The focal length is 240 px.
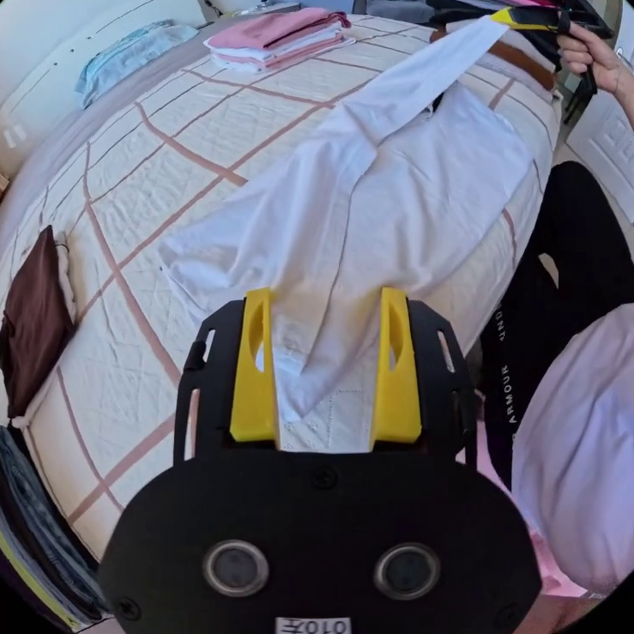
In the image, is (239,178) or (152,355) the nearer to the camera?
(152,355)

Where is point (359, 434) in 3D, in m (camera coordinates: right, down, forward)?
(0.040, 0.110, 0.210)

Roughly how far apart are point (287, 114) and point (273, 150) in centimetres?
10.4

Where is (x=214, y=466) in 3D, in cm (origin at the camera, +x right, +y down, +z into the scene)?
(-2.5, 3.8, 5.1)

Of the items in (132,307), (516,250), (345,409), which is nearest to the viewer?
(345,409)

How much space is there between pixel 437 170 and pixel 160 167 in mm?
442

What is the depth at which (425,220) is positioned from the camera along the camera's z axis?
240 millimetres

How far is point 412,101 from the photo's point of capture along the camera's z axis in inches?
11.10

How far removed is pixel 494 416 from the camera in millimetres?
356

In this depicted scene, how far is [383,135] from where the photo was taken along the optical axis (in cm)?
26.9

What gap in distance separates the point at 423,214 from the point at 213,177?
0.286 m

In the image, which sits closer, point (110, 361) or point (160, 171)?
point (110, 361)

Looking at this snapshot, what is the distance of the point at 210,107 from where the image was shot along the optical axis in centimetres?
35.2

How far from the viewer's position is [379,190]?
0.812 ft

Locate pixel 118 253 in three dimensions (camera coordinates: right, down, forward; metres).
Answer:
(-0.293, -0.086, 0.275)

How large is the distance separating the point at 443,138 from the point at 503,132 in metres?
0.151

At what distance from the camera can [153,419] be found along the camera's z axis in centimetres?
21.4

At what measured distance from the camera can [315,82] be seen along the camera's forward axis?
33.7 cm

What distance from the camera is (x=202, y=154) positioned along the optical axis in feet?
1.003

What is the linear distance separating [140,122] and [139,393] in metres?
0.672

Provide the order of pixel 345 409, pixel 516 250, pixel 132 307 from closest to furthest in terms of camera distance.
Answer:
pixel 345 409 < pixel 132 307 < pixel 516 250

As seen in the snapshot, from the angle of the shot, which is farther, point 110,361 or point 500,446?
point 500,446

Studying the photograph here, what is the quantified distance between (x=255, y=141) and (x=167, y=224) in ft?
0.596
